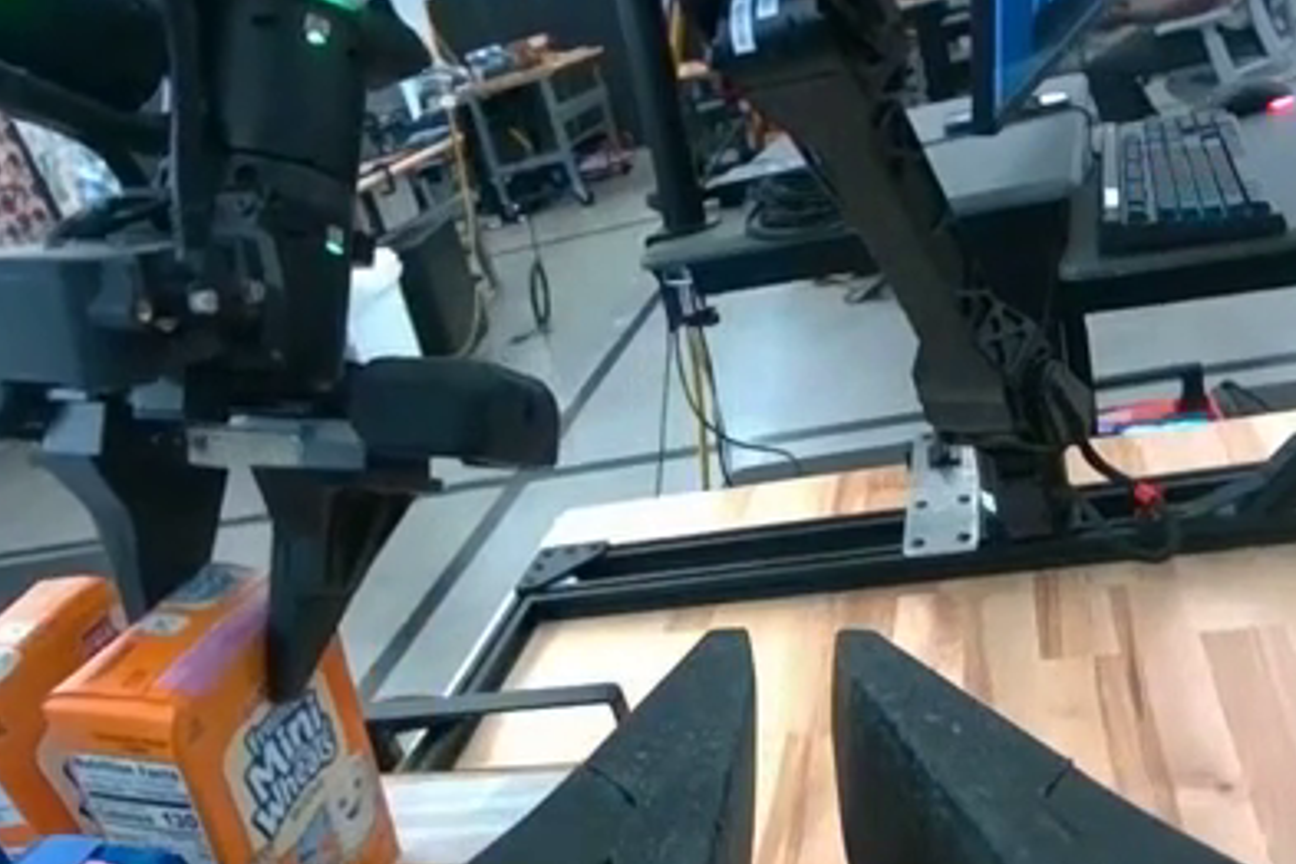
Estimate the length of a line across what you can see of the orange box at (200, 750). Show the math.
Actual size ≈ 8.6 cm
Opposite edges: (75, 784), (359, 707)
Apparent size = √((359 - 75)² + (784 - 707)²) = 294 px
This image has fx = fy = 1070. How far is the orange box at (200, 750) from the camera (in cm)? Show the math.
Depth = focal length · actual size / apparent size = 1070 · 8.6 / 294 = 31.3 cm
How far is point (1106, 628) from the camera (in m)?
0.629
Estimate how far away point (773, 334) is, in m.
3.929
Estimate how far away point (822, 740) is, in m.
0.607
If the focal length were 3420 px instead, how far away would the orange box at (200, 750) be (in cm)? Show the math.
Depth = focal length · actual size / apparent size = 3420 · 8.6 / 294 = 100.0 cm
